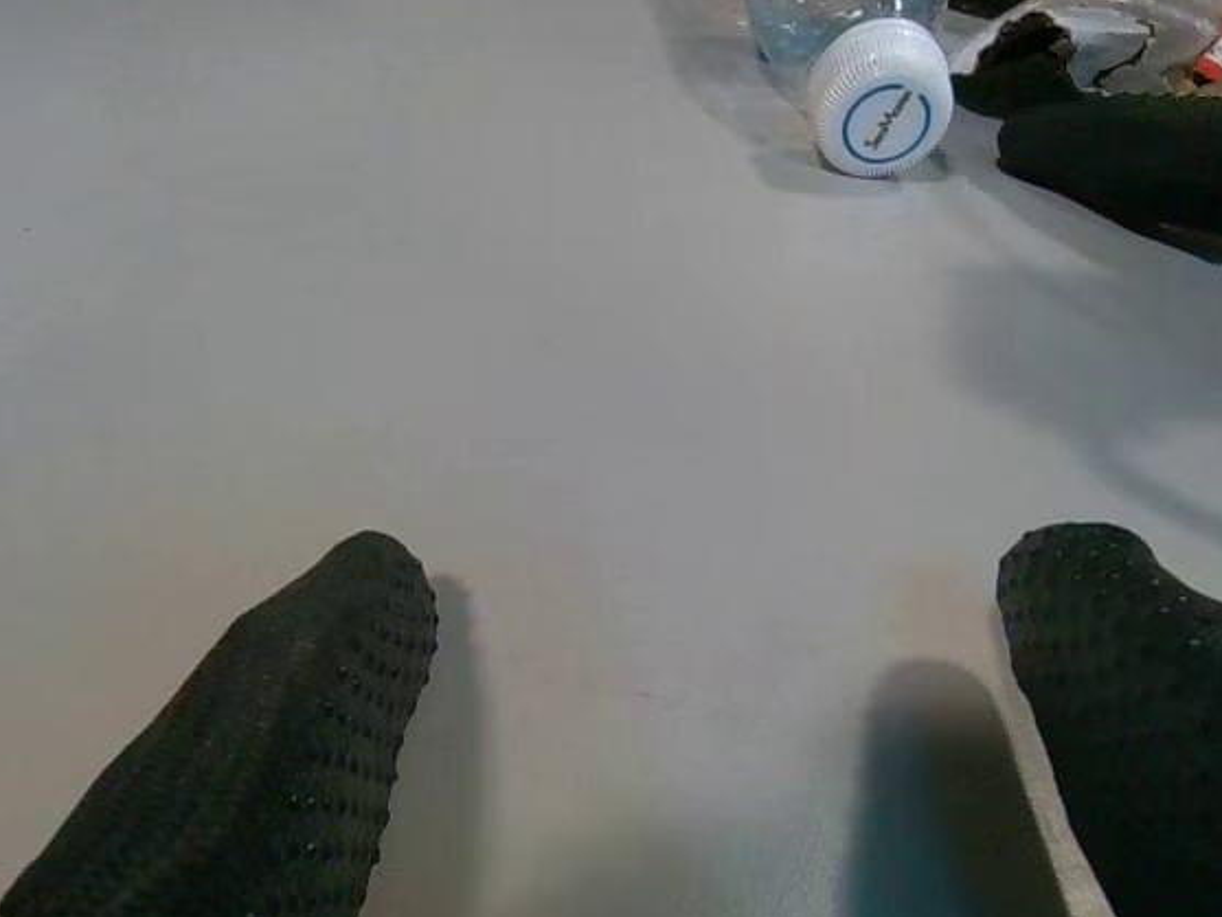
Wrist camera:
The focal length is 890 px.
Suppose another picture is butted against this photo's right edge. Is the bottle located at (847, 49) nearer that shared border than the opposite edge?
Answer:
Yes
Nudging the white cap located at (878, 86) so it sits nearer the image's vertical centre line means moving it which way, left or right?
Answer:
Left
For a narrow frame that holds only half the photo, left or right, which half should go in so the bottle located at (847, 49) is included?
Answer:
Right
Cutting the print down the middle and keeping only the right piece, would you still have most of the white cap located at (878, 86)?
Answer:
Yes
